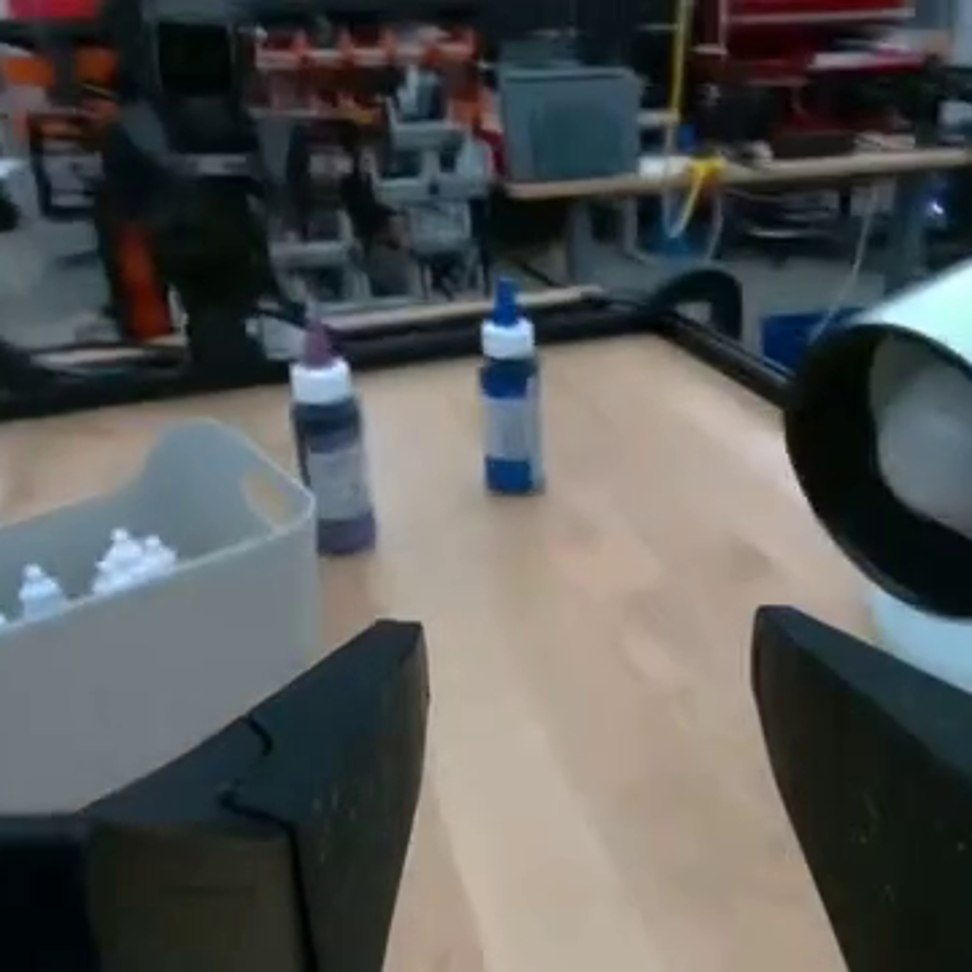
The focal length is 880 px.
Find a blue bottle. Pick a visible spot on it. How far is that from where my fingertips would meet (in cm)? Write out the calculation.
Where the fingertips would meet: pixel (596, 637), depth ~ 10.9 cm
Blue bottle: pixel (508, 333), depth ~ 46.3 cm
Ahead = object depth - fingertip depth = 46.3 - 10.9 = 35.4 cm
Right of the fingertips ~ -1.2 cm
Down from the fingertips ~ -10.0 cm
Straight-line distance = sqrt(ahead**2 + right**2 + down**2) = sqrt(35.4**2 + (-1.2)**2 + (-10.0)**2) = 36.8 cm
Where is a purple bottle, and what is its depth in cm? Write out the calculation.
Position in the image: (328, 409)
Edge pixels: (314, 322), (344, 552)
Size in pixels = sqrt((344 - 314)**2 + (552 - 322)**2) = 232 px
Actual size ~ 11.5 cm
Distance from the camera = focal length * actual size / size in pixels = 880 * 11.5 / 232 = 43.6 cm
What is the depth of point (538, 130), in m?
1.99
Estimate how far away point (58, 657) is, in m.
0.27
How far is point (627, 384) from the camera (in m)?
0.65
